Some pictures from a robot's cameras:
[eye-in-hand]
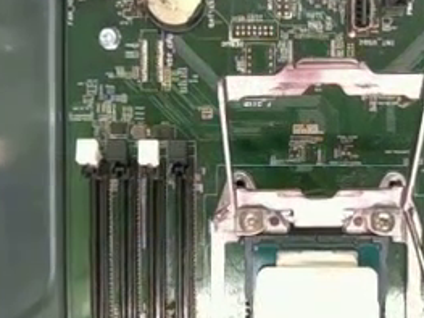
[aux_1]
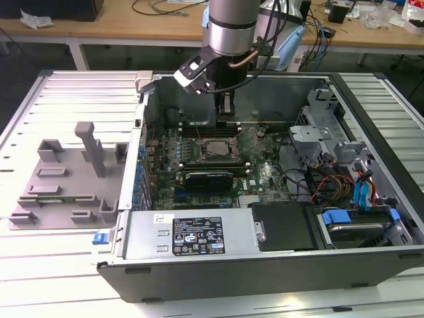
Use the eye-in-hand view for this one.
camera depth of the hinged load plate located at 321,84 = 22.7 cm.
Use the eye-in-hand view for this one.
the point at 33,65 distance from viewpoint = 21.6 cm.
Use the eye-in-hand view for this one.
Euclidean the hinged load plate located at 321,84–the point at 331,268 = 6.6 cm.
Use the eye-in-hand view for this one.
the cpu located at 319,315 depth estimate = 22.4 cm.
